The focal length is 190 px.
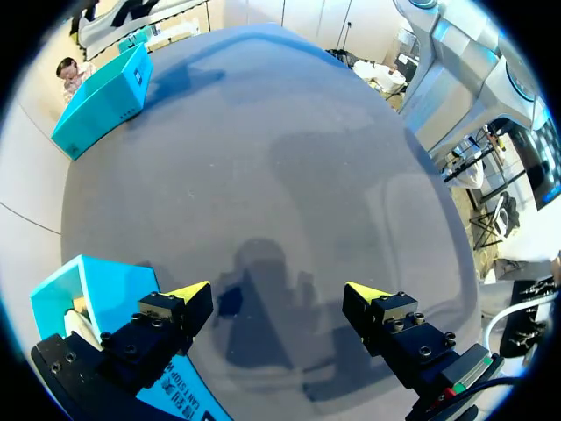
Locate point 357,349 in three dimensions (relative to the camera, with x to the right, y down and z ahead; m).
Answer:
(0.120, 0.208, 0.211)

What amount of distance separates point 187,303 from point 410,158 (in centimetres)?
46.7

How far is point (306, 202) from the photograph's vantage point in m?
0.279

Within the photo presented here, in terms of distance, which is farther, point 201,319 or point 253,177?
point 253,177

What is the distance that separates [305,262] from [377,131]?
0.331 m

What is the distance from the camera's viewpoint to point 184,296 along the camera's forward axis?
0.261 ft

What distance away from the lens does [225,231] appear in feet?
0.843

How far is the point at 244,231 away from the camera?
0.258 metres

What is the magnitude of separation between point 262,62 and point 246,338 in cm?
65.4

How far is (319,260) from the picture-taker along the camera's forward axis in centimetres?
25.4

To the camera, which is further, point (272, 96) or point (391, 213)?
point (272, 96)

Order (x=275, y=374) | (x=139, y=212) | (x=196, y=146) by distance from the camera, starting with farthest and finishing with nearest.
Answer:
(x=196, y=146)
(x=139, y=212)
(x=275, y=374)

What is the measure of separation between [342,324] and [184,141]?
413 mm

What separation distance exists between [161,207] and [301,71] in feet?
1.608

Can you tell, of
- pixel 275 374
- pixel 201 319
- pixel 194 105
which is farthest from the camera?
pixel 194 105

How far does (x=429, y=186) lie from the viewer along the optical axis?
1.035 feet

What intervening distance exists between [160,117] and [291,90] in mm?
315

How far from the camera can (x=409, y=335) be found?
0.045m

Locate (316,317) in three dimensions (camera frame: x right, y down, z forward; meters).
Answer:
(0.052, 0.143, 0.228)

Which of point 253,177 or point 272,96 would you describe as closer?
point 253,177

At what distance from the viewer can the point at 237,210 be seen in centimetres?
26.8

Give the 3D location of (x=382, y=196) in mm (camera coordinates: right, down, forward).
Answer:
(185, -33, 294)

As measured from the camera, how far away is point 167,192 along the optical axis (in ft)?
0.881
